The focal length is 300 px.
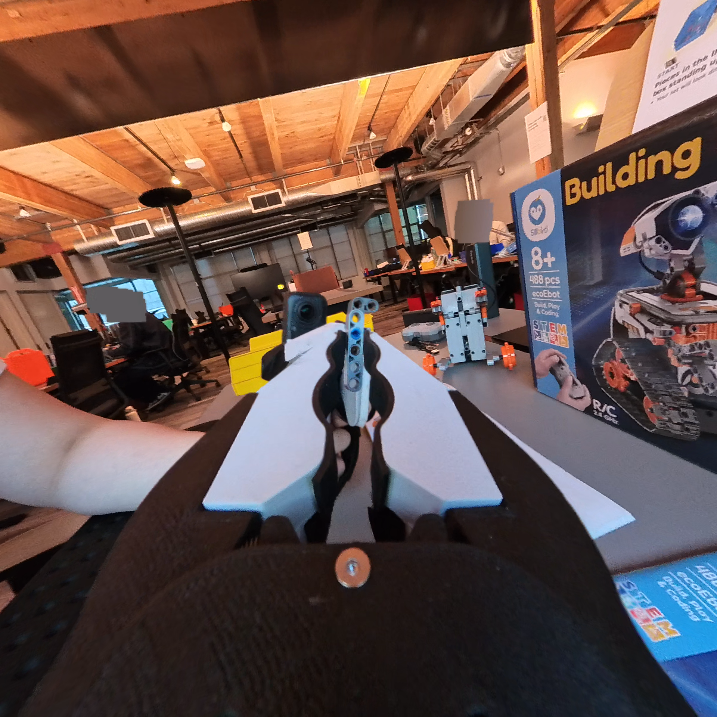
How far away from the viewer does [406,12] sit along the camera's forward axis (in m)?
2.45

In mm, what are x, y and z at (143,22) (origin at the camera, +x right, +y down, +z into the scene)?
(-1591, -2494, 2231)

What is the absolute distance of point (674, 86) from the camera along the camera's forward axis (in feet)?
0.87

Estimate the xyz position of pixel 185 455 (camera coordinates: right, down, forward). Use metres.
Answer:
(-0.043, 0.024, 0.075)

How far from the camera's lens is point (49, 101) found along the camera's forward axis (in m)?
2.41

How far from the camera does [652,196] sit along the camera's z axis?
186mm

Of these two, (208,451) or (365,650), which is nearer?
(365,650)

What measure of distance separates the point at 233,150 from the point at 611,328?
20.451 feet

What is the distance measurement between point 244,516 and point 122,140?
5713mm

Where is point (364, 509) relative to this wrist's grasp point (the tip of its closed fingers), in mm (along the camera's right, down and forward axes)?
(6, 141, 100)

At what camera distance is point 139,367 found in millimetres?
3121

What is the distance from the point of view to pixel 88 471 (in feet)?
1.00

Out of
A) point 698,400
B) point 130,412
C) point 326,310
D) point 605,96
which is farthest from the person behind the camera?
point 605,96

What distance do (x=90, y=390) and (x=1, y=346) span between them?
15.316ft

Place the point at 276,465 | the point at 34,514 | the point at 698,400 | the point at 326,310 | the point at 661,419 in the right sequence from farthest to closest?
1. the point at 34,514
2. the point at 326,310
3. the point at 661,419
4. the point at 698,400
5. the point at 276,465

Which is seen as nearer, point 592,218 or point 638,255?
point 638,255

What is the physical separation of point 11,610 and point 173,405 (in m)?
3.77

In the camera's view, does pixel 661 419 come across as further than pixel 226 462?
Yes

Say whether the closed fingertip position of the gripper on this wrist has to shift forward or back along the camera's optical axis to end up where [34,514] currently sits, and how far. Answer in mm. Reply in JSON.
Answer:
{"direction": "forward", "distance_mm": 1742}

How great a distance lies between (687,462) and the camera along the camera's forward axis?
0.703 ft

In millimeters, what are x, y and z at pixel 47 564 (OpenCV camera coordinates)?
(-267, 178, 259)

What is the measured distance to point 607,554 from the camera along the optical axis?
173 mm

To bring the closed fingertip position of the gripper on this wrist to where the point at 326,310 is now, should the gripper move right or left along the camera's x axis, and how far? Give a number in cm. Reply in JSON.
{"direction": "left", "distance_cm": 3.2}

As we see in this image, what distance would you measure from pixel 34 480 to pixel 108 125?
11.820ft

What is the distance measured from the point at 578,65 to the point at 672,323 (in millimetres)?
7054

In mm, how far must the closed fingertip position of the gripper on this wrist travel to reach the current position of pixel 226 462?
94

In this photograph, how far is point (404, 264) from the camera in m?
4.75
